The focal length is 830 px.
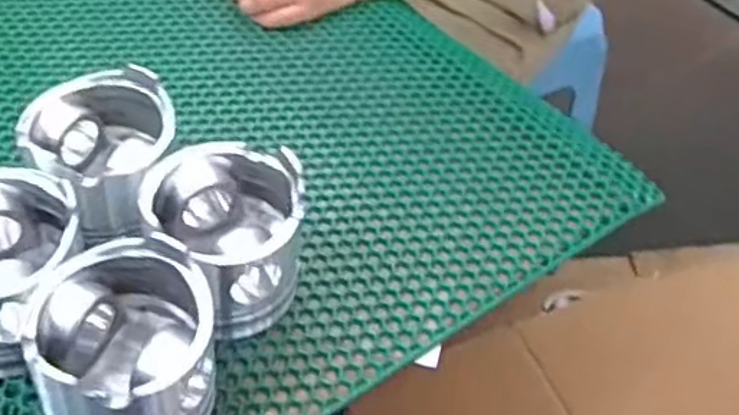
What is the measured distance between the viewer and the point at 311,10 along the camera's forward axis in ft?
2.252

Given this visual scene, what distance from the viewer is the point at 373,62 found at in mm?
675

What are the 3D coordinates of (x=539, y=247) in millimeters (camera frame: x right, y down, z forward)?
(115, 27, 570)

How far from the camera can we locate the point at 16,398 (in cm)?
45.6

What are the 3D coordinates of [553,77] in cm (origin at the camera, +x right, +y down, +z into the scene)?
(24.7, -17.5, 112.2)

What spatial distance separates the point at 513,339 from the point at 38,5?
57.3 cm

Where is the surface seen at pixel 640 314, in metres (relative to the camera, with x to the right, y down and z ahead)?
(0.306, 0.121, 0.958)

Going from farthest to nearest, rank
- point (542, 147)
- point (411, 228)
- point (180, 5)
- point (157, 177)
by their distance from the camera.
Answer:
point (180, 5), point (542, 147), point (411, 228), point (157, 177)

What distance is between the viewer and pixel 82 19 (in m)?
0.690

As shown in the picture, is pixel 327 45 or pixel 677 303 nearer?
pixel 327 45

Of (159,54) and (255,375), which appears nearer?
(255,375)

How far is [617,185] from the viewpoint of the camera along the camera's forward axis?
0.613 metres

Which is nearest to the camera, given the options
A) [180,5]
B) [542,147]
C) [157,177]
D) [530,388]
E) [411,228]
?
[157,177]

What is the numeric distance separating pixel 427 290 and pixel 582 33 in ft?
2.197

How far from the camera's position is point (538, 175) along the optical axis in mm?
614

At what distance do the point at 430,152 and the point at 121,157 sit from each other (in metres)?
0.231

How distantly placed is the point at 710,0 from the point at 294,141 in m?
1.892

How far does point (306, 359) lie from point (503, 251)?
0.158 metres

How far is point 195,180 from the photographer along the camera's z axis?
1.623 ft

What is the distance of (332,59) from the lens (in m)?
0.671

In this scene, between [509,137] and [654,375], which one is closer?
[509,137]

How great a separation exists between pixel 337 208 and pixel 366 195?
2.4 cm

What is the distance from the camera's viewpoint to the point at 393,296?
0.535 metres
